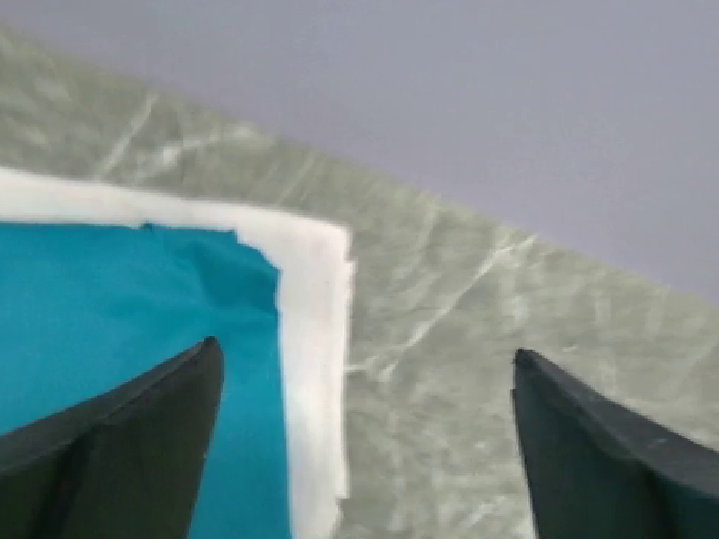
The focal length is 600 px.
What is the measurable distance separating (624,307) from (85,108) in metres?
0.493

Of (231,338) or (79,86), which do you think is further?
(79,86)

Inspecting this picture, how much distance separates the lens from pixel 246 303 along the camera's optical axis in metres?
0.375

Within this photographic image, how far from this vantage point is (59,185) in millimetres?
368

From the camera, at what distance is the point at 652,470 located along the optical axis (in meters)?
0.073

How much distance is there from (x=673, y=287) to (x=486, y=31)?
16.67 inches

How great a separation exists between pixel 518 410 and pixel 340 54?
274 millimetres

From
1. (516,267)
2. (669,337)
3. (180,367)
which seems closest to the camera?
(180,367)

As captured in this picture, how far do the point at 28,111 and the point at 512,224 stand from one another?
379 mm

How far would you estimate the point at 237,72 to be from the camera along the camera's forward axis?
392 mm

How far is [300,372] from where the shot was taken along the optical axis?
0.398m

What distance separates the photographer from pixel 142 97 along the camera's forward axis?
16.39 inches

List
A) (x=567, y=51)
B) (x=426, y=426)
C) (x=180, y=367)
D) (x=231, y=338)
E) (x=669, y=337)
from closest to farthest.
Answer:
(x=180, y=367) < (x=567, y=51) < (x=231, y=338) < (x=426, y=426) < (x=669, y=337)

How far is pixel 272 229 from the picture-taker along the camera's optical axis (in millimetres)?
414

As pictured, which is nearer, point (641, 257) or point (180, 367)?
point (180, 367)

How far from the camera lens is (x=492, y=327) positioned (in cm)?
50.0

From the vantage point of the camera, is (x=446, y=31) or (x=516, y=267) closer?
(x=446, y=31)

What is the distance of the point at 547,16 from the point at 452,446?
12.11 inches

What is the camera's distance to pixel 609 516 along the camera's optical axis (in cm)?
8.1

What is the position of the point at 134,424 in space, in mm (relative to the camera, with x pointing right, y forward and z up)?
(-37, 100, -26)

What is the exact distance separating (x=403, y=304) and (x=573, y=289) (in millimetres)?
186

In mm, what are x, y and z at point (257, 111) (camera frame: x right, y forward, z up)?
(-72, 431, 111)

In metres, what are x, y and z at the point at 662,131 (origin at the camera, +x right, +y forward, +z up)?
(0.191, 0.370, 0.087)
